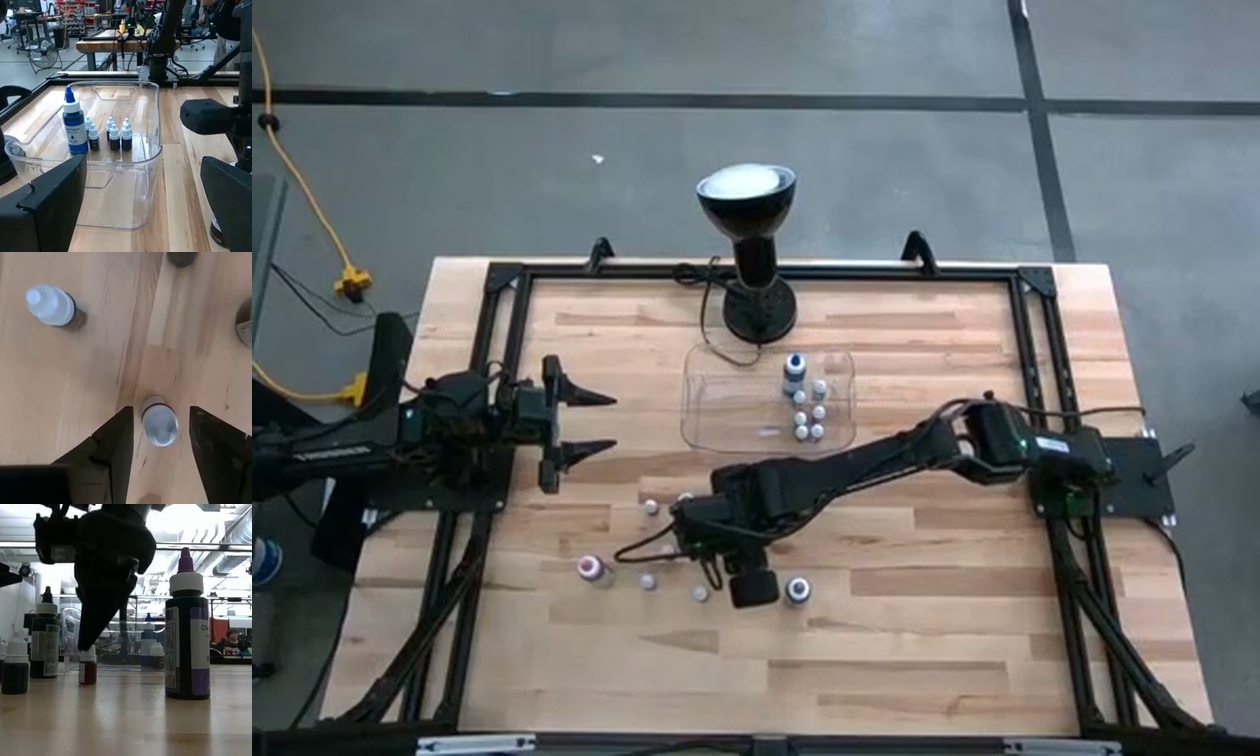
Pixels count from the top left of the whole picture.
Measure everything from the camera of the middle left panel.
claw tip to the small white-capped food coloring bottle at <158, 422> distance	0.5 cm.
